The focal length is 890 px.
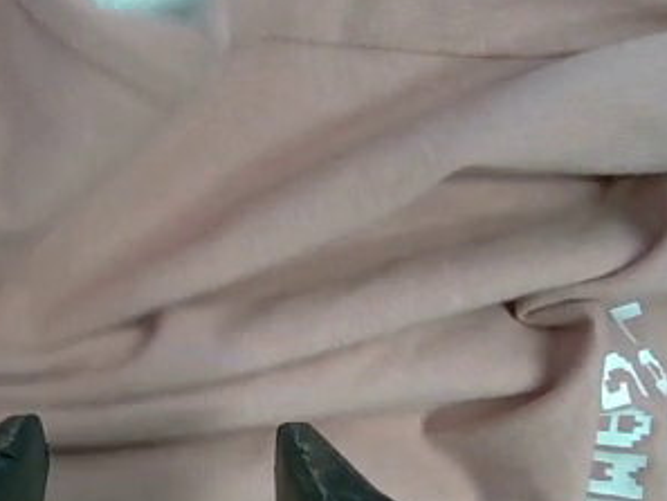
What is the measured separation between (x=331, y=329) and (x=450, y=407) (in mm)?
41

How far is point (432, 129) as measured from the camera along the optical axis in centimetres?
19.1

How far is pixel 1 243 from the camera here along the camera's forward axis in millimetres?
159

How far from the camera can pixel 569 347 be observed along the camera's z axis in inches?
8.37

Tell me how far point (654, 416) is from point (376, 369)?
0.257 ft

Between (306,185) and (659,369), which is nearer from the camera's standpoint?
(306,185)

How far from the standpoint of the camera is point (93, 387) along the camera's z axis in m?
0.168

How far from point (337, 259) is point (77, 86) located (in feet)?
0.213

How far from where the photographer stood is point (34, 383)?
16.5 cm

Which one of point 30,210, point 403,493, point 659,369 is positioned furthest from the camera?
point 659,369

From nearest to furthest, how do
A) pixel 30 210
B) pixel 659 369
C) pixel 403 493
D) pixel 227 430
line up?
pixel 30 210 < pixel 227 430 < pixel 403 493 < pixel 659 369

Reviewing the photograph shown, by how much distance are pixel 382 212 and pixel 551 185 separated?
0.045m

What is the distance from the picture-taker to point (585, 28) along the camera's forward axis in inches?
8.51

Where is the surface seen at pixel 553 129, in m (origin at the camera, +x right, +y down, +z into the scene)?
(0.045, -0.025, 0.197)

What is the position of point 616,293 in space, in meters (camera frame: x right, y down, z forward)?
(0.063, 0.010, 0.211)

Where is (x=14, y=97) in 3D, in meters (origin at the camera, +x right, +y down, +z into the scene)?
(-0.060, -0.029, 0.163)

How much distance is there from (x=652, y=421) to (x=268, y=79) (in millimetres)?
126

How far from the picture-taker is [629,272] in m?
0.210

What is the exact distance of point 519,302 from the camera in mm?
210

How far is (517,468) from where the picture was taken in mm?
210

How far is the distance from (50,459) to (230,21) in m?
0.095

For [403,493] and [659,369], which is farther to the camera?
[659,369]

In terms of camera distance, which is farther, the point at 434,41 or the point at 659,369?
the point at 659,369
